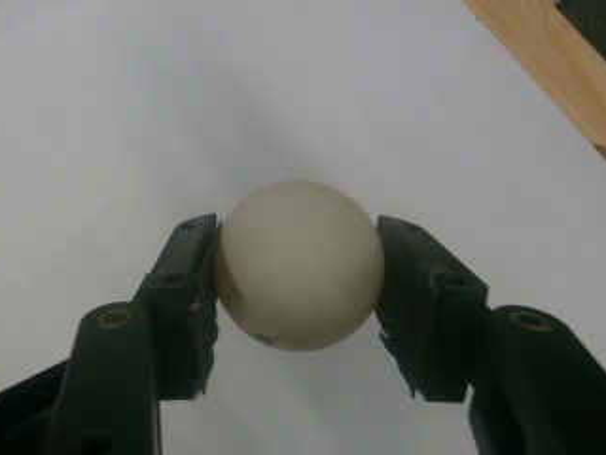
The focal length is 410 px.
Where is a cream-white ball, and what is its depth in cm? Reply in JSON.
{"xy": [296, 260], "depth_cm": 8.7}
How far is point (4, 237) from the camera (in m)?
0.218
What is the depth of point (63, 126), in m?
0.237
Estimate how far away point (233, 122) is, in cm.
25.4
